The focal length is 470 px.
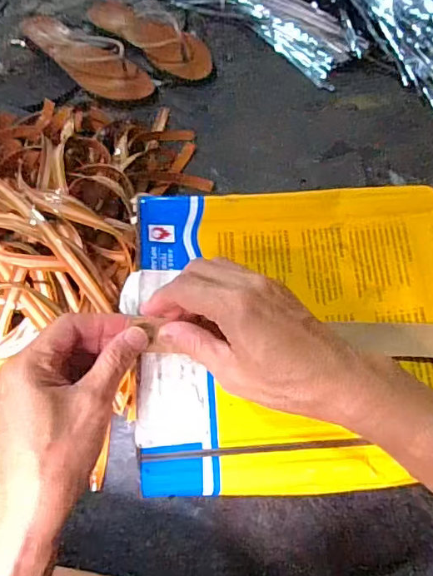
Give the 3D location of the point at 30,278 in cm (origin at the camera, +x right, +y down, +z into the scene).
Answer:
(-20.8, -1.1, 54.0)

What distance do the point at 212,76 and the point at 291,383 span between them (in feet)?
2.16

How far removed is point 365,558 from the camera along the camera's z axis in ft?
1.56

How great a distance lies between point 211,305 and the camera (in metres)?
0.29

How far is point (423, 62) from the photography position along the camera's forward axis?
2.488 ft

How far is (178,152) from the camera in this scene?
27.97 inches

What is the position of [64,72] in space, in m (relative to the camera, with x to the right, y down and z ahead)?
(-0.241, -0.342, 0.752)

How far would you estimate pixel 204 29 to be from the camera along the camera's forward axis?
82.7 centimetres

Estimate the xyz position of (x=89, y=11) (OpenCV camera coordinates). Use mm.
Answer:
(-220, -480, 816)

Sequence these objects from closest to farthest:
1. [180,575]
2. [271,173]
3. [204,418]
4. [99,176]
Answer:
[204,418] → [180,575] → [99,176] → [271,173]

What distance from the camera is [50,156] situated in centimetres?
58.0

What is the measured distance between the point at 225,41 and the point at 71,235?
49.5 cm

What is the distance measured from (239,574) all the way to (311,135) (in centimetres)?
61.2

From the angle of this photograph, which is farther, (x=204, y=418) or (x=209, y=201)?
(x=209, y=201)

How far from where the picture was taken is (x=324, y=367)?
280 mm

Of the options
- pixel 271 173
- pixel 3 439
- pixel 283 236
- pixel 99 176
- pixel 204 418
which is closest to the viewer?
pixel 3 439

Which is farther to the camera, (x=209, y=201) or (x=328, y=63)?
(x=328, y=63)

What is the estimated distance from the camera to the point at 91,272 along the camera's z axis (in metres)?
0.52

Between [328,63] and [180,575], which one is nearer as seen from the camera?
[180,575]

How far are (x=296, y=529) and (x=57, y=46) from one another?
777mm

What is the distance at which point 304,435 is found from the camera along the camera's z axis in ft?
1.09

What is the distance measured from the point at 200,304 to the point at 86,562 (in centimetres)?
36.1

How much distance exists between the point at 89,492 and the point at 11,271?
0.26 m
